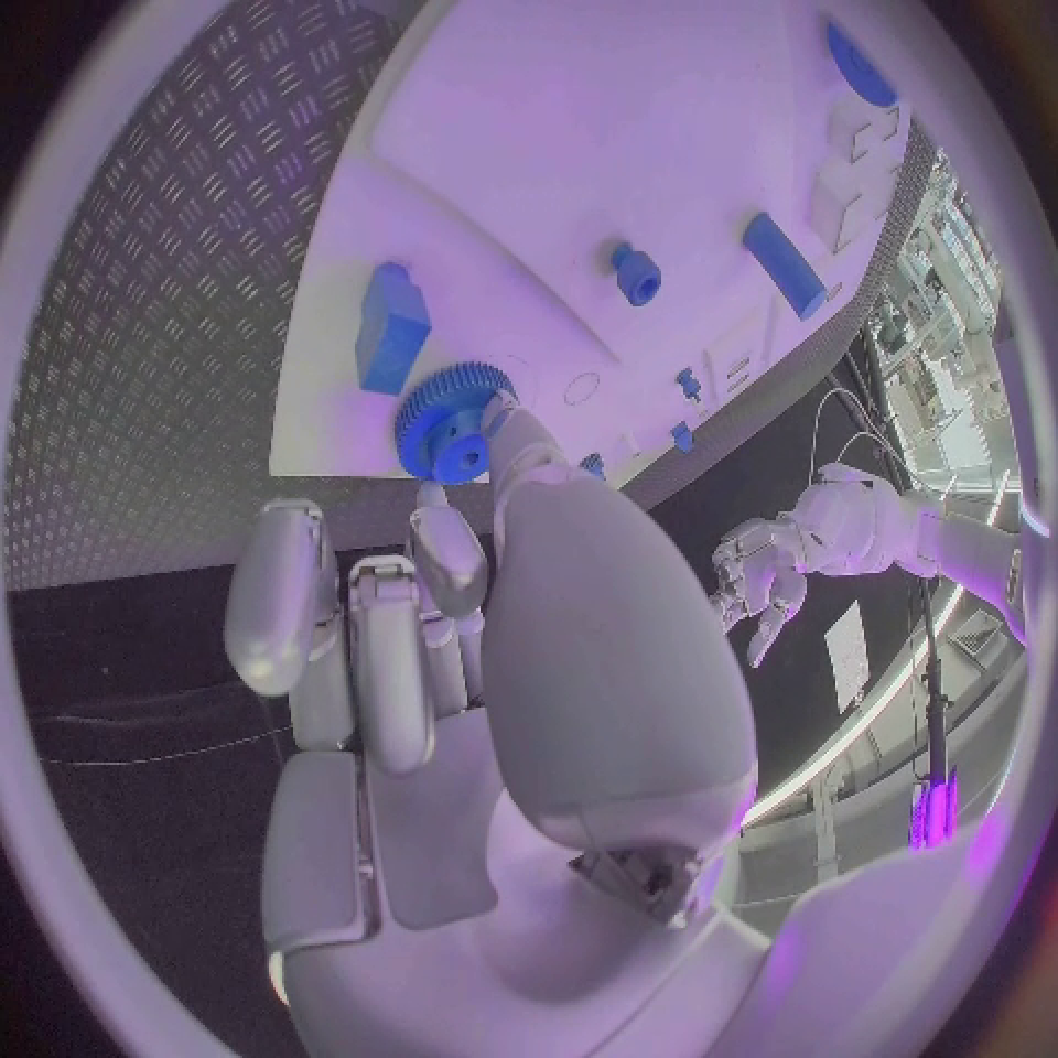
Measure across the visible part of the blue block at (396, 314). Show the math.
Real size: about 2.9 cm
Edges: (383, 391), (405, 270)
Size in the image = sqrt((405 - 383)^2 + (391 - 270)^2) = 123 px
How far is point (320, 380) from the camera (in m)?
0.09
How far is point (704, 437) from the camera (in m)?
0.39
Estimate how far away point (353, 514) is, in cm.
17.8
